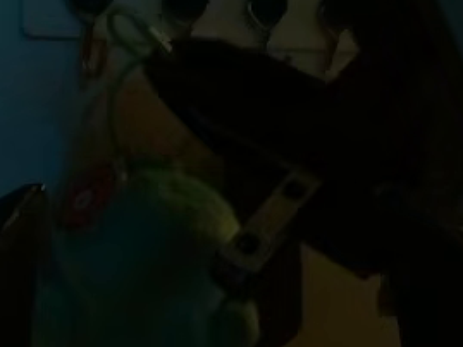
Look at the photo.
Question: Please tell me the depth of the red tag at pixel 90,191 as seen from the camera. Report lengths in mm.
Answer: ~238 millimeters

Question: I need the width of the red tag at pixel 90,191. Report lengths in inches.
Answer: ~1.1 inches

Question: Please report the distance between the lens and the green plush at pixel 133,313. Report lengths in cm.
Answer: ~22.7 centimeters

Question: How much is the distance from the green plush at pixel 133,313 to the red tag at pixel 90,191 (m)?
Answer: ~0.044 meters

